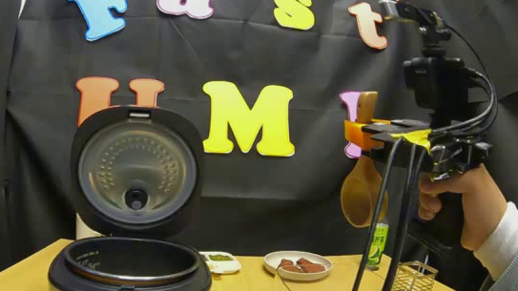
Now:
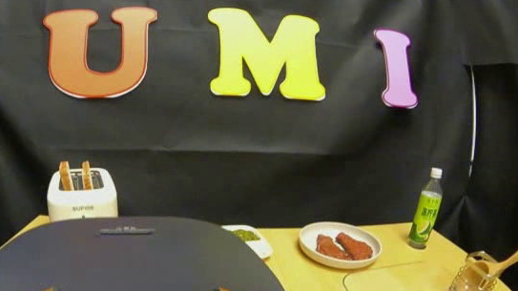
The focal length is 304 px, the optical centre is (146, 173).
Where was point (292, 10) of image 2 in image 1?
[271, 80]
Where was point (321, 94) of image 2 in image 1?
[290, 151]
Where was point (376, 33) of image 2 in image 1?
[342, 96]
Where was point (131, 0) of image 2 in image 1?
[144, 72]
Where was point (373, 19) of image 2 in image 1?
[342, 82]
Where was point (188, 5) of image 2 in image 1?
[188, 77]
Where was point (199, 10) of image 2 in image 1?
[197, 83]
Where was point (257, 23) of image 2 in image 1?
[241, 93]
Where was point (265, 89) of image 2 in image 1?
[245, 147]
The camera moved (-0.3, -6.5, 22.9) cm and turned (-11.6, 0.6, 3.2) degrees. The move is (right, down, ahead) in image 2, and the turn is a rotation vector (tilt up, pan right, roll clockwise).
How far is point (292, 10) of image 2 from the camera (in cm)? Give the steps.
Match in image 1: (271, 80)
Lens distortion: too large to triangulate
Depth ≈ 71.2 cm
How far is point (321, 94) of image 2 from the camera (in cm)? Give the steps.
Match in image 1: (290, 151)
Lens distortion: too large to triangulate
Depth ≈ 76.6 cm
